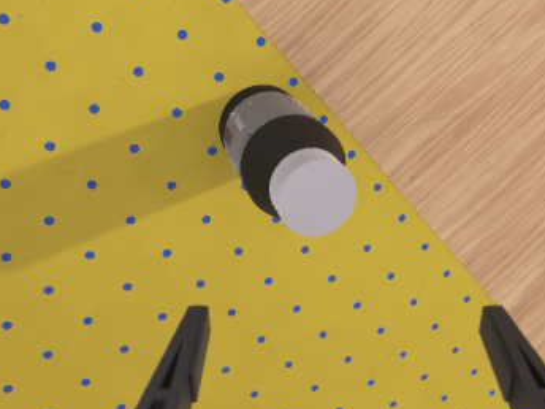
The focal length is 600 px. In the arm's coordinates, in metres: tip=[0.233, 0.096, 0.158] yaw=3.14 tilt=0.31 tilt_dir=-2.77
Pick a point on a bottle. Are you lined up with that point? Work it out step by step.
Bottle: at (287, 160)
Going straight down, the gripper lands at: (258, 176)
Gap right in the image ≈ 0.008 m
Gap up in the image ≈ 0.009 m
Image right, in the arm's axes = (cos(yaw), sin(yaw)) = (cos(3.14), sin(3.14)) = (-1.000, 0.002)
Image up, in the arm's axes = (-sin(yaw), cos(yaw)) = (-0.002, -1.000)
Move = gap right × image right + gap up × image up = 0.008 × (-1.000, 0.002) + 0.009 × (-0.002, -1.000) = (-0.008, -0.009) m
Target = tip + move = (0.233, 0.096) + (-0.008, -0.009) = (0.225, 0.087) m
Length of the move = √((-0.008)² + (-0.009)²) = 0.012 m
Lined up (within 0.02 m)? 0.012 < 0.02, so yes
